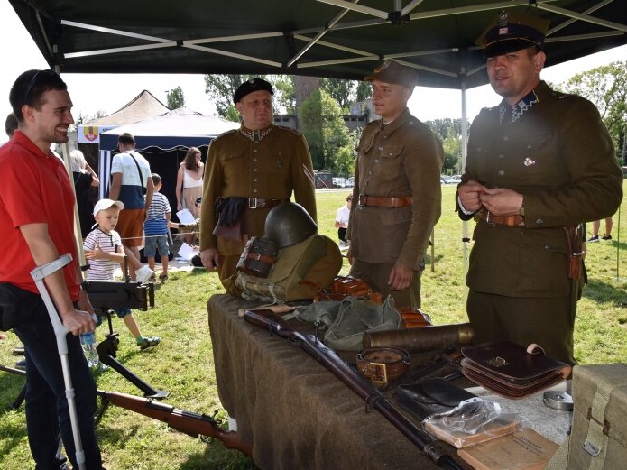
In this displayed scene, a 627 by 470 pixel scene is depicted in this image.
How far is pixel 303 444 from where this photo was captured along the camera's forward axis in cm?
175

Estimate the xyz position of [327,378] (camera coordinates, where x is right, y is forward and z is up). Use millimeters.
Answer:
(49, 1768, -517)

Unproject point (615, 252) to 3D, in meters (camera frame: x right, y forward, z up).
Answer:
(5.62, 9.23, -0.32)

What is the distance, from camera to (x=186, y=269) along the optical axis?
8682 millimetres

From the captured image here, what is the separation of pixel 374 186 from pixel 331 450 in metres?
1.99

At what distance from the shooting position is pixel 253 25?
4014 millimetres

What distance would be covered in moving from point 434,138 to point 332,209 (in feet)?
53.3

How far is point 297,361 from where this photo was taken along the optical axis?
193cm

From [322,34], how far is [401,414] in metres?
3.31

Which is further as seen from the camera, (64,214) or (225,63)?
(225,63)

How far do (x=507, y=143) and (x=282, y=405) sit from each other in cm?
155

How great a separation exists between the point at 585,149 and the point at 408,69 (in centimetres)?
137

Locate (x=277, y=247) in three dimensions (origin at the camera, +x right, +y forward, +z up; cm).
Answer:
(-20, 275, -7)

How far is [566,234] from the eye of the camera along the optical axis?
86.5 inches

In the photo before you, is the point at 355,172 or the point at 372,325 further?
the point at 355,172

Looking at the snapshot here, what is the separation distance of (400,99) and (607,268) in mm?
6565

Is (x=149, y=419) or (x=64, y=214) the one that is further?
(x=149, y=419)

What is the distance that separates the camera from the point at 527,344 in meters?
2.24

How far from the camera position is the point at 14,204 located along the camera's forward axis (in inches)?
84.6

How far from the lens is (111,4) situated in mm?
3436

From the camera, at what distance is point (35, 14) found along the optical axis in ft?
10.7

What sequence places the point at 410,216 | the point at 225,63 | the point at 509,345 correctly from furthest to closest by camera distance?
the point at 225,63 > the point at 410,216 > the point at 509,345

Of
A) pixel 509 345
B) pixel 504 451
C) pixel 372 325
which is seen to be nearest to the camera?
pixel 504 451
